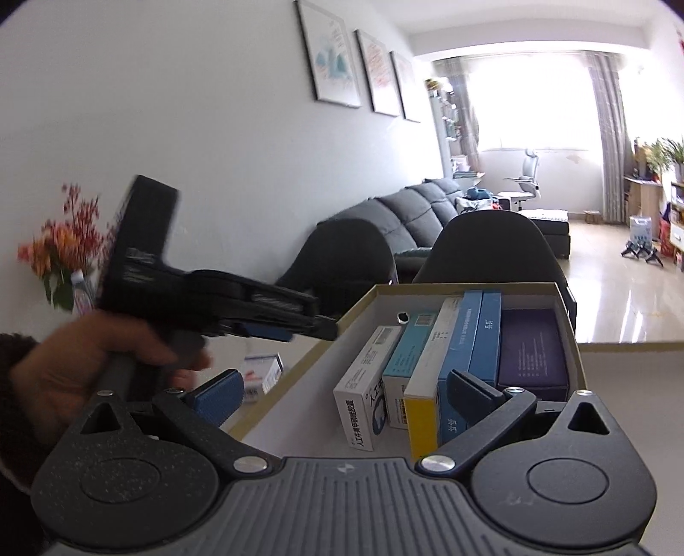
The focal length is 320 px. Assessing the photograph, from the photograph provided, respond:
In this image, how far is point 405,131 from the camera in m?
2.084

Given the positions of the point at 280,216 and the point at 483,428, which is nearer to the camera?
the point at 483,428

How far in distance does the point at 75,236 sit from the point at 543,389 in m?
0.843

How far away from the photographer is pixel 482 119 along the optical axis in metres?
3.711

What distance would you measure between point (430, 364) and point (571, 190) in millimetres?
4644

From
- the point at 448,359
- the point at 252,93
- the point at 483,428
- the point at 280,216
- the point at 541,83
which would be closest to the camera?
the point at 483,428

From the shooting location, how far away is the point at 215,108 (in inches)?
33.61

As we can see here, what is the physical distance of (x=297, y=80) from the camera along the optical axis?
1120 mm

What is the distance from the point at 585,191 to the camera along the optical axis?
3.302 m

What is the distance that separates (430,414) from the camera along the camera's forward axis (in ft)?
0.700

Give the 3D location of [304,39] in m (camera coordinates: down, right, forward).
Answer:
(-1.140, -0.178, 1.079)

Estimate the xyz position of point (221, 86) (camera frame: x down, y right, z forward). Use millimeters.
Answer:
(-699, -409, 841)

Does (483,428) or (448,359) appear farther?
(448,359)

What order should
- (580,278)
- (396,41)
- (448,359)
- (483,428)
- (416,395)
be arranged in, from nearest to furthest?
1. (483,428)
2. (416,395)
3. (448,359)
4. (396,41)
5. (580,278)

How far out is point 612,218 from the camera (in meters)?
3.150

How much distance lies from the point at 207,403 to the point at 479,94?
15.998 feet

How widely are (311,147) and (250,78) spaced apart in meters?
0.440

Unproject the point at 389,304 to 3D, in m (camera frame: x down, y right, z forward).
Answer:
(0.009, 0.055, 0.389)

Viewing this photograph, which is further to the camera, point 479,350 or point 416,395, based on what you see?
point 479,350

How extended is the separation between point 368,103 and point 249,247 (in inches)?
45.70

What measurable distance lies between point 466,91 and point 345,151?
108.52 inches

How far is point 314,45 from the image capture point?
1.138 metres

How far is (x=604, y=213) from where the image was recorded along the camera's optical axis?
319.5 cm
